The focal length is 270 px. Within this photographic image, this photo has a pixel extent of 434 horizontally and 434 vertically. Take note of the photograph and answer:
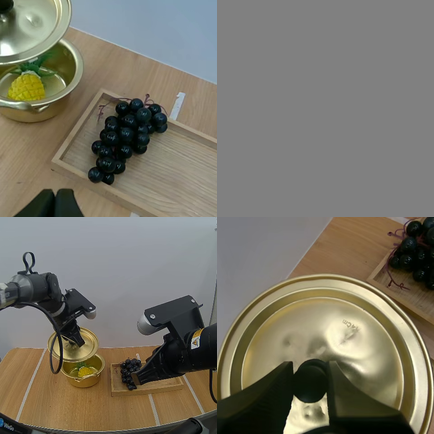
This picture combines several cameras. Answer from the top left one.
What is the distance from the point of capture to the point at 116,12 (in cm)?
51.8

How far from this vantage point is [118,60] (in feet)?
1.77

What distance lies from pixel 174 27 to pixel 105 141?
26.1 cm

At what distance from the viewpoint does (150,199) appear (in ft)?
1.18

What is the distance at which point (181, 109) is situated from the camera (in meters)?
0.48

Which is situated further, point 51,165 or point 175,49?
point 175,49

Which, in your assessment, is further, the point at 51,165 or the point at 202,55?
the point at 202,55

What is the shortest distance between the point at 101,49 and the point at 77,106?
16.1 cm

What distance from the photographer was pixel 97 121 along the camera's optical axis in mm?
428

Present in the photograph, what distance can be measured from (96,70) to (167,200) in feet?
0.88

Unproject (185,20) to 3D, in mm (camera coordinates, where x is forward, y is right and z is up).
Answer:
(477, 130, 149)

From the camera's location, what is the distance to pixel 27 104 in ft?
1.13

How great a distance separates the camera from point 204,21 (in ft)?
1.53

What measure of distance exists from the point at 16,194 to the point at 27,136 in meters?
0.09

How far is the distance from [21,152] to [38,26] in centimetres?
17.9

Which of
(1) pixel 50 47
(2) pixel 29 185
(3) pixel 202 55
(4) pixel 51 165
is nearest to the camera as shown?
(1) pixel 50 47

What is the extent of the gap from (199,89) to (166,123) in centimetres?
13.3

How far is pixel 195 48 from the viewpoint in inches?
19.93

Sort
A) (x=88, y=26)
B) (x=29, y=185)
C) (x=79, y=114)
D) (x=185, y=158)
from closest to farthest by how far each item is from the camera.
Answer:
(x=29, y=185) → (x=185, y=158) → (x=79, y=114) → (x=88, y=26)

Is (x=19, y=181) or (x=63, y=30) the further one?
(x=19, y=181)

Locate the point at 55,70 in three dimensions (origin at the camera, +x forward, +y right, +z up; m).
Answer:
(0.468, -0.094, 0.067)

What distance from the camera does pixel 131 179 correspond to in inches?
14.73

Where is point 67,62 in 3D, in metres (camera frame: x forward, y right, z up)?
(0.445, -0.070, 0.076)
